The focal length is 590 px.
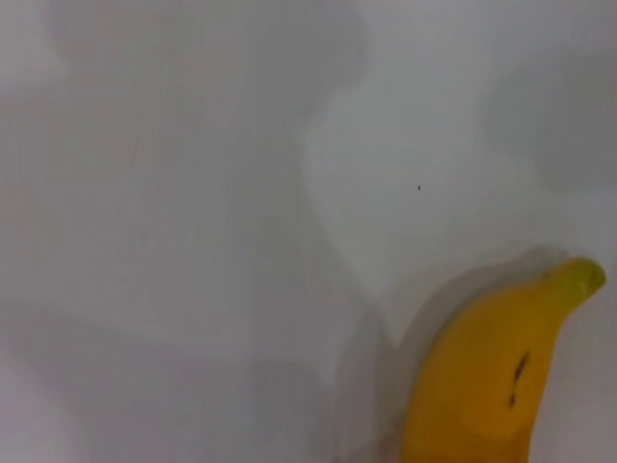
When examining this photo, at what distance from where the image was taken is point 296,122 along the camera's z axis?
18.9 cm

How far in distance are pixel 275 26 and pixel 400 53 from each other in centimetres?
4.2

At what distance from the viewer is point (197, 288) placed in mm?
184

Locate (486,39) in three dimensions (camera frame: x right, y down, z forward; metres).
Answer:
(0.062, -0.065, 0.199)

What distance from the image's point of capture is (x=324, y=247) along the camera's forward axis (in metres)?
0.191

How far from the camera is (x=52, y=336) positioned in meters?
0.179

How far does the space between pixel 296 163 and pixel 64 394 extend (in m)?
0.101

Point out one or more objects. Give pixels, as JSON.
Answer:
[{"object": "banana", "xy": [493, 385]}]

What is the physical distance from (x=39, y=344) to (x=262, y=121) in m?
0.096

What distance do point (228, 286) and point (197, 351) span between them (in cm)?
2.2

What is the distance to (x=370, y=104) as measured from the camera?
0.192 meters

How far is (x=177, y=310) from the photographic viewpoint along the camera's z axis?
18.4 cm

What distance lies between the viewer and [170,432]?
18.4 cm

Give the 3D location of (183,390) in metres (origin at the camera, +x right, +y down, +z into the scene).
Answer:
(-0.037, 0.049, 0.184)

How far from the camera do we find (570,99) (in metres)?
0.204
